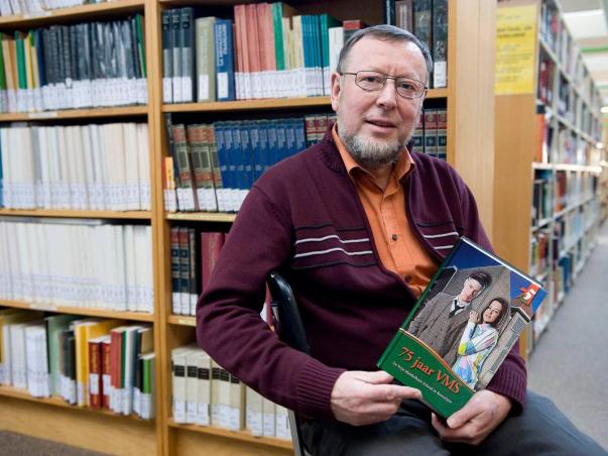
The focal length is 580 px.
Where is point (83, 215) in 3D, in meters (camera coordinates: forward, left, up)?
(2.20, 0.83, 0.05)

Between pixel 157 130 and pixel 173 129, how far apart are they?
58mm

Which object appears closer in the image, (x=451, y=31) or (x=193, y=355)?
(x=451, y=31)

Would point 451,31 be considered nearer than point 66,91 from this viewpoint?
Yes

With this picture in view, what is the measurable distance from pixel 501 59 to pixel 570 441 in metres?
2.38

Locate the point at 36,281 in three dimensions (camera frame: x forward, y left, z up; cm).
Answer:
(231, 106, -21)

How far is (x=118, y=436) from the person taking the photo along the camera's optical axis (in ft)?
7.62

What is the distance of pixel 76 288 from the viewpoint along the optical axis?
225cm

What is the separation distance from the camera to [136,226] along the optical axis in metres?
2.17

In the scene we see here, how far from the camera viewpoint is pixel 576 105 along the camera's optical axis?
530 centimetres

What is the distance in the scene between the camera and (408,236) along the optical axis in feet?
4.34

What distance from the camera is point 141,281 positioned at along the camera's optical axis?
2.16 m

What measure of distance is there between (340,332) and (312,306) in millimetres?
81

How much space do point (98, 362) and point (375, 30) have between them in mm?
1615

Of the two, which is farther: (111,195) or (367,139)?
(111,195)

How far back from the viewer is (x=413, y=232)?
132cm

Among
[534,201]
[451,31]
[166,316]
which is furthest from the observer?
[534,201]

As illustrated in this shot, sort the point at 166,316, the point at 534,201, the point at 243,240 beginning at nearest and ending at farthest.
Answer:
the point at 243,240, the point at 166,316, the point at 534,201

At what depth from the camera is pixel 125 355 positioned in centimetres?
216

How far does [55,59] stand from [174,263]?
0.90 meters

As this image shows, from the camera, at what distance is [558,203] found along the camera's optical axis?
14.2 ft

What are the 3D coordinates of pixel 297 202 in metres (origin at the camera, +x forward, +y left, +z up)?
(1.25, 0.01, 0.06)

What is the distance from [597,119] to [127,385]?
7723 mm
